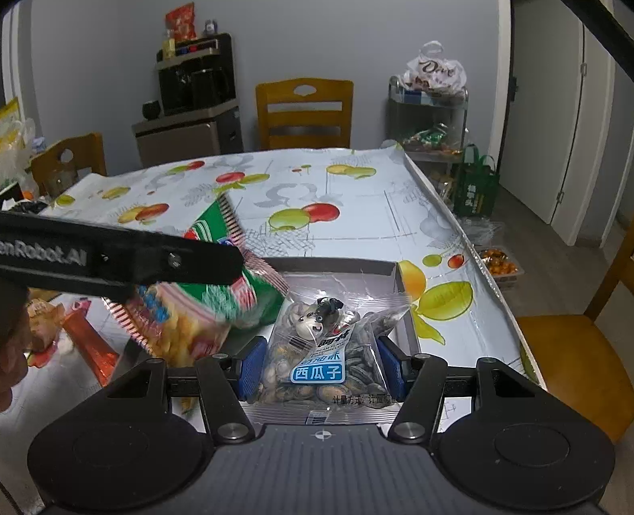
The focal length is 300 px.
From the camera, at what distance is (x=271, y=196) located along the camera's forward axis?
438mm

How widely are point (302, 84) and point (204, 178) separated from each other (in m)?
0.867

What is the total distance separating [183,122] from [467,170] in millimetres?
1310

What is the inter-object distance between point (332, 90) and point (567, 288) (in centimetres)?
163.0

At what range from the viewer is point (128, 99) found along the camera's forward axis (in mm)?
1263

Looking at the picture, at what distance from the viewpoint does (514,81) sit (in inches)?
71.18

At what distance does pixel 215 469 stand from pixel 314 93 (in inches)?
52.58

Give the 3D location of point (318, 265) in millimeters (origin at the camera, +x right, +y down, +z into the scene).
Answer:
(1, 6, 246)

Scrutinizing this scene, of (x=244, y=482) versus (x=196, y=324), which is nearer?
(x=244, y=482)

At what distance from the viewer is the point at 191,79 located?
1.096 metres

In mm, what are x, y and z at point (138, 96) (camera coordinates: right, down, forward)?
(-984, -899, 1259)

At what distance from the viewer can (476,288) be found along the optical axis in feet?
0.733

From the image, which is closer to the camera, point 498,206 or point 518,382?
point 518,382

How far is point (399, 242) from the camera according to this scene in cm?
31.8

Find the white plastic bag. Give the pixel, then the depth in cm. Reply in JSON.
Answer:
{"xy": [434, 72], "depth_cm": 96.5}

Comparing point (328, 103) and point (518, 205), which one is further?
point (518, 205)

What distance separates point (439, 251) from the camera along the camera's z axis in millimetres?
282

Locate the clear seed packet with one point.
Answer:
[325,352]

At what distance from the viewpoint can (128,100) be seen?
1267 millimetres
